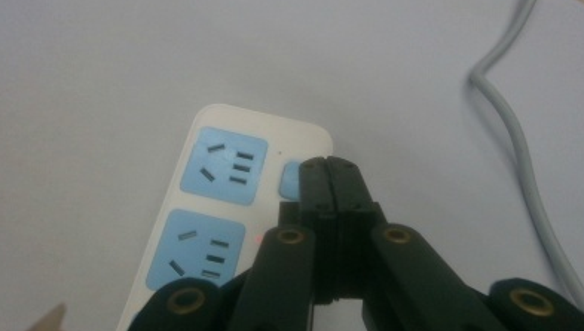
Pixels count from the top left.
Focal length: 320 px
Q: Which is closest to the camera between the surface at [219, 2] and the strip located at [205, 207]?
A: the strip located at [205, 207]
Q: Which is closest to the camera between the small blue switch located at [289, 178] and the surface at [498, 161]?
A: the small blue switch located at [289, 178]
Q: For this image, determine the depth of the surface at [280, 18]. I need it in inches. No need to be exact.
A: 9 in
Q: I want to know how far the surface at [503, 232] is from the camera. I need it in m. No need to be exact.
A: 0.19 m
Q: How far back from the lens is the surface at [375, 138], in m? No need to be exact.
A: 0.20 m
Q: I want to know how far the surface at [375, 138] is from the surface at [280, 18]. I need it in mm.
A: 107 mm
